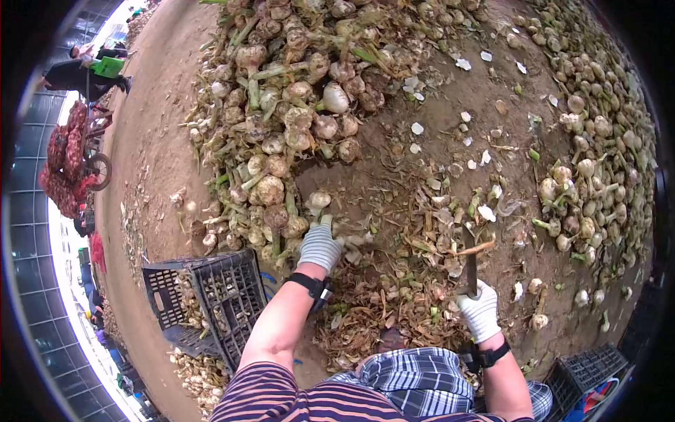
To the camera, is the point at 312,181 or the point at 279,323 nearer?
the point at 279,323

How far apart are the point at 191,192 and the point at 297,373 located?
0.778 metres

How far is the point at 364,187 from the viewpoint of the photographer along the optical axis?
0.490 metres

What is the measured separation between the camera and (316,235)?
447mm

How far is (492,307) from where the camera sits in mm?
293

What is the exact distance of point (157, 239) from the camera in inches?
31.83

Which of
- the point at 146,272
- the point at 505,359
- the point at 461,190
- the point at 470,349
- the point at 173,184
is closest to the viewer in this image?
the point at 505,359

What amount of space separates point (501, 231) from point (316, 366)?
0.644 m

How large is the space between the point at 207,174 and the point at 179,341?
608mm

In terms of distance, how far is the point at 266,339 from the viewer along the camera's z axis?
0.274 metres

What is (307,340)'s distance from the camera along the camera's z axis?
1.872 ft

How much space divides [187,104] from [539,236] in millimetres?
1363

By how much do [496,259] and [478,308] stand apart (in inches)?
7.46

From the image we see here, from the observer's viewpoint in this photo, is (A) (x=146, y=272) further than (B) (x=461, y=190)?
Yes

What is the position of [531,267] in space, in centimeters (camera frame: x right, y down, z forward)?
(48.3, 12.8, 37.7)

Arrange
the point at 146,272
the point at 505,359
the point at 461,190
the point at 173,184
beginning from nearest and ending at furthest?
the point at 505,359
the point at 461,190
the point at 146,272
the point at 173,184

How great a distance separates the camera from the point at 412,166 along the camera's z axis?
0.455 metres

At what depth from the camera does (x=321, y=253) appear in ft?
1.381

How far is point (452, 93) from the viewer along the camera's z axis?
1.347 feet

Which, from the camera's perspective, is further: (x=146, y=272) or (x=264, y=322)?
(x=146, y=272)

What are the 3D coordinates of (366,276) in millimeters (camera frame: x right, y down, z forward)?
(62, 140, 500)

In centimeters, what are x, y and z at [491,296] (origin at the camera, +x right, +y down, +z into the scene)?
(27.1, 14.1, 30.0)

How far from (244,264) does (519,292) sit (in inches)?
29.07
